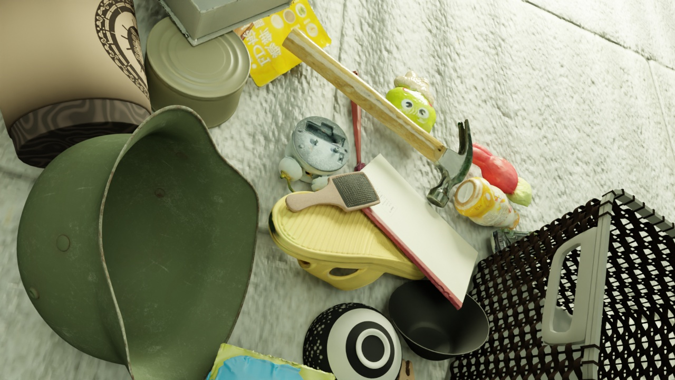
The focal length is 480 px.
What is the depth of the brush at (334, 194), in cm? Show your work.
Opposite edges: (285, 205), (374, 188)
Physical size parallel to the image plane: about 10.6 cm
Size in the image = sqrt((374 - 285)^2 + (205 - 188)^2) = 91 px
Depth = focal length * physical size / size in the image = 480 * 10.6 / 91 = 55.9 cm
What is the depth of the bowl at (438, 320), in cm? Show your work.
Opposite edges: (390, 319), (488, 319)
Physical size parallel to the image plane: about 12.2 cm
Size in the image = 488 - 390 = 98 px
Depth = focal length * physical size / size in the image = 480 * 12.2 / 98 = 59.8 cm
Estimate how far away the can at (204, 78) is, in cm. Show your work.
Opposite edges: (164, 18), (220, 124)
Physical size parallel to the image plane: about 15.3 cm
Size in the image = sqrt((220 - 164)^2 + (124 - 18)^2) = 120 px
Depth = focal length * physical size / size in the image = 480 * 15.3 / 120 = 61.2 cm
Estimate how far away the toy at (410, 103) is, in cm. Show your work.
Opposite edges: (394, 80), (436, 114)
Physical size parallel to the image plane: about 8.6 cm
Size in the image = sqrt((436 - 394)^2 + (114 - 80)^2) = 54 px
Depth = focal length * physical size / size in the image = 480 * 8.6 / 54 = 76.4 cm
